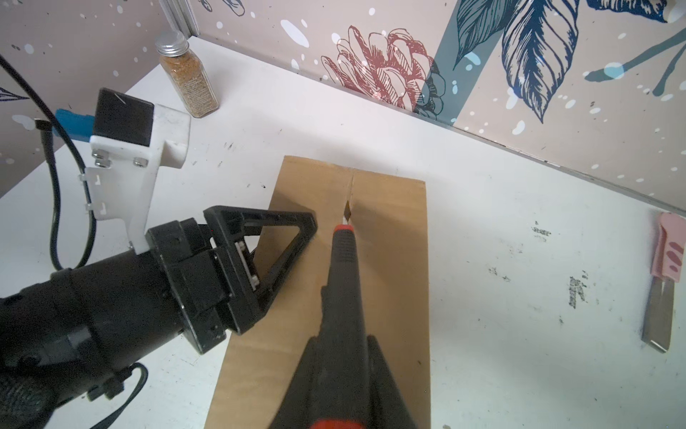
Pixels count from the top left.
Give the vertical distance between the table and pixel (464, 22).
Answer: 14.4cm
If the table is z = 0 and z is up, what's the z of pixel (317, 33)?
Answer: 6.1cm
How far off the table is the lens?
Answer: 33.9cm
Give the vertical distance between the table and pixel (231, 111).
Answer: 0.0cm
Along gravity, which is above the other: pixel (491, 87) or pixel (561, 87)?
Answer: pixel (561, 87)
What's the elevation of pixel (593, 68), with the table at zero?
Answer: 14.0cm
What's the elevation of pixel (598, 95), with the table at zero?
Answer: 11.1cm
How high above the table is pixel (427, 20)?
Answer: 13.2cm
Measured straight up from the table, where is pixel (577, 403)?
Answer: 0.0cm
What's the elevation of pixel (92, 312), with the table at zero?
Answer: 20.8cm
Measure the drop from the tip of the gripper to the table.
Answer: 23.3cm
